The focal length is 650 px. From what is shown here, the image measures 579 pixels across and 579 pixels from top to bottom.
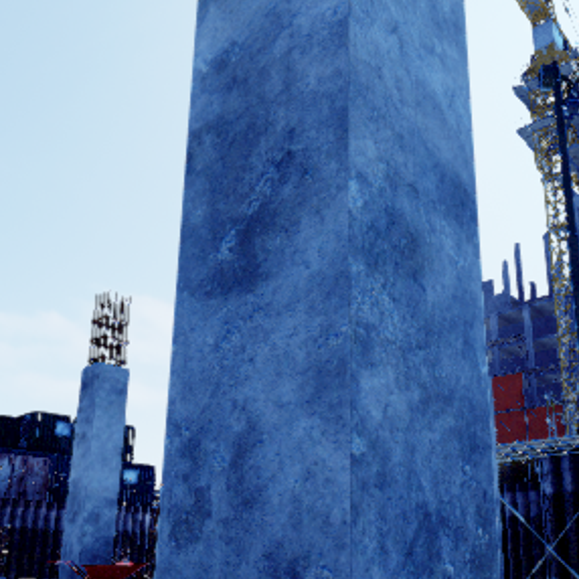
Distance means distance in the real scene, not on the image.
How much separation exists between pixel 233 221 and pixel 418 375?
2.04 ft

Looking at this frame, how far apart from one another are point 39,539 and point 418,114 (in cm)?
3269

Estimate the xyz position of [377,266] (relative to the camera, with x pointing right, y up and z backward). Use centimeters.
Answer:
(20, 5, -146)

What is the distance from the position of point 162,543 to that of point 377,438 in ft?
2.04

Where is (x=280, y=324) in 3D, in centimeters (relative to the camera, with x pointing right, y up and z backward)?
(-1, -9, -148)

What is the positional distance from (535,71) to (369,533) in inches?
2690

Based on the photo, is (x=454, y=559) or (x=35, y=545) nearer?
(x=454, y=559)

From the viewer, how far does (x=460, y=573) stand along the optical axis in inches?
54.7

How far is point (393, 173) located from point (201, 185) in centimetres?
56

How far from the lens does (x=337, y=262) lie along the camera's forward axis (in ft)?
4.62

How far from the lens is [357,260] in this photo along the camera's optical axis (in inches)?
55.4

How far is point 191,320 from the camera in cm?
173

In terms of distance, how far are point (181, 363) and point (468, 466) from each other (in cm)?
78

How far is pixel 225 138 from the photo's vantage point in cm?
186

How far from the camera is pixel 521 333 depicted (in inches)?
2859

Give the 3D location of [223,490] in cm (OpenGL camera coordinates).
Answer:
(-14, -46, -145)

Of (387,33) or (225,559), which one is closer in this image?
(225,559)

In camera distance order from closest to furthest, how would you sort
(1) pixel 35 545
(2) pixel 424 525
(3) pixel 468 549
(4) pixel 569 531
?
(2) pixel 424 525, (3) pixel 468 549, (4) pixel 569 531, (1) pixel 35 545

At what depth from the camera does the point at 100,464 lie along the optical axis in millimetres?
11692

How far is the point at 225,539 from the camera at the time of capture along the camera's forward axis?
1.39m

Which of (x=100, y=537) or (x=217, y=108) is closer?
(x=217, y=108)

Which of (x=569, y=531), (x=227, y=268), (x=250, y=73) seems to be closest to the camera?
(x=227, y=268)

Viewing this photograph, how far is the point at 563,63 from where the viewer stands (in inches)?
2409
